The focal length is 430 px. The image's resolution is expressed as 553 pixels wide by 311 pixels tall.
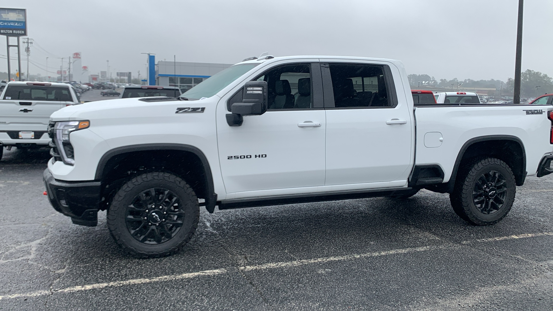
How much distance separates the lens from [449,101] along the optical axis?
13.2 m

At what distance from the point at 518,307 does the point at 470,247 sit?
1.37 m

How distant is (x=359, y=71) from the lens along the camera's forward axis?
4906 mm

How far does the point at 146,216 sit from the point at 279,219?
2107 millimetres

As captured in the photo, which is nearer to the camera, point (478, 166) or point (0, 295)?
point (0, 295)

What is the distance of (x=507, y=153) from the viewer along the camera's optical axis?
5562 mm

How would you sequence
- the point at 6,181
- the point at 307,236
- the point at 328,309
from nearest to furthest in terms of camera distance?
the point at 328,309, the point at 307,236, the point at 6,181

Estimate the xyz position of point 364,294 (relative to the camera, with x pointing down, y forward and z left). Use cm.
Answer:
(114, 348, -72)

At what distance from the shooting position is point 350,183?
471 centimetres

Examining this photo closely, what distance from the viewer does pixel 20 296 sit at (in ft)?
10.9

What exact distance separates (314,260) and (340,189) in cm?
87

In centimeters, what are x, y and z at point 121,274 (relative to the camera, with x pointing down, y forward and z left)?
(106, 378, 137)

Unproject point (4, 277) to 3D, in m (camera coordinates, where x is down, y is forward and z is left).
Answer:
(1.05, 3.67, 2.34)

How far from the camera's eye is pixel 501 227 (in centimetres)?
544

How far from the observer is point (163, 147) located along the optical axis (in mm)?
3936

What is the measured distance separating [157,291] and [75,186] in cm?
121

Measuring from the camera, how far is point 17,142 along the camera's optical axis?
879 centimetres

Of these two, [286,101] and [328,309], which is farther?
[286,101]

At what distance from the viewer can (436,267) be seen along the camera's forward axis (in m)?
4.06

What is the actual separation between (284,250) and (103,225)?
2.34m

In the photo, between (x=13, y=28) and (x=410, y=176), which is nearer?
(x=410, y=176)

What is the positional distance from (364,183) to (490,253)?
147cm

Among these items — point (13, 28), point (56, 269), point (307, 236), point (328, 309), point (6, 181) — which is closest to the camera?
point (328, 309)
